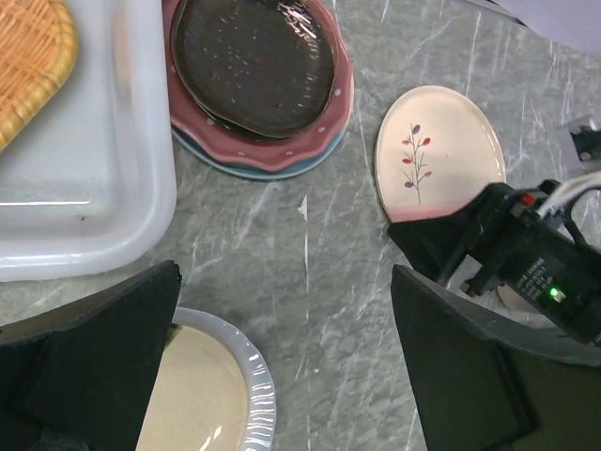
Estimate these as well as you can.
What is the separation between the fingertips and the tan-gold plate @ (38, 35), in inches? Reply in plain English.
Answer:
Straight-line range from the fingertips to the tan-gold plate @ (38, 35): 10.4 in.
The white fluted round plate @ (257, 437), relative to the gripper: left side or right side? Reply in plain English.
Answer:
In the photo, the white fluted round plate @ (257, 437) is found to the left of the gripper.
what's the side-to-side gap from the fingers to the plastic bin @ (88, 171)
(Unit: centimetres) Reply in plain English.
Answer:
The off-center distance of the plastic bin @ (88, 171) from the gripper centerline is 16.3 cm left.
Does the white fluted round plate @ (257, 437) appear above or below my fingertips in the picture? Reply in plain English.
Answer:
In the picture, the white fluted round plate @ (257, 437) is below the fingertips.
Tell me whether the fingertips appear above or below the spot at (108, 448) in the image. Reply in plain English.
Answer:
The fingertips appear above the spot at (108, 448) in the image.
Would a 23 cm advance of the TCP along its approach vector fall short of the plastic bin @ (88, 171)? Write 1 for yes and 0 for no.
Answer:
0
